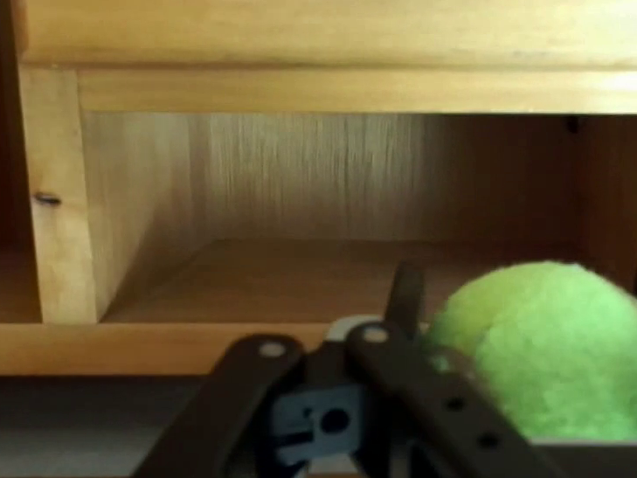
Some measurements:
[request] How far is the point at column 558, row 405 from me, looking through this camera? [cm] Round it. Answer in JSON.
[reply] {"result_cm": 12}
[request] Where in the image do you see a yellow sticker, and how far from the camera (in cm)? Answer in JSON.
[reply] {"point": null, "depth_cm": null}
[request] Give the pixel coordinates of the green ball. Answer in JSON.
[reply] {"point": [564, 362]}
